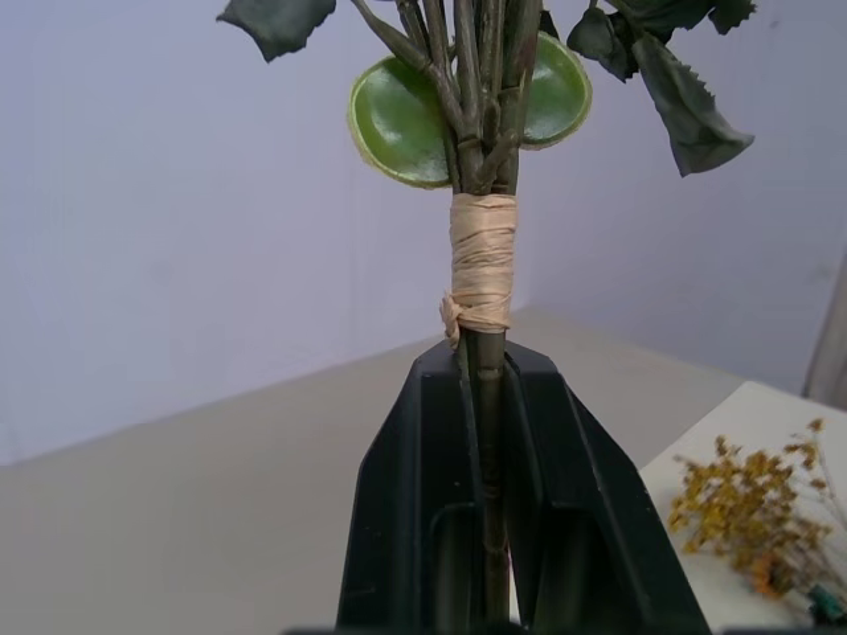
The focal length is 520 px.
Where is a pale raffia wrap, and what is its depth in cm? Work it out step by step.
Pixel: (482, 262)
Edges: (479, 331), (485, 196)
Size in pixels = sqrt((485 - 479)^2 + (331 - 196)^2) = 135 px
True size ≈ 2.3 cm
Distance = focal length * true size / size in pixels = 520 * 2.3 / 135 = 8.9 cm
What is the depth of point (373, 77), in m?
0.091
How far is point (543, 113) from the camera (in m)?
0.093
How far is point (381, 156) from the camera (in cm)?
9.0
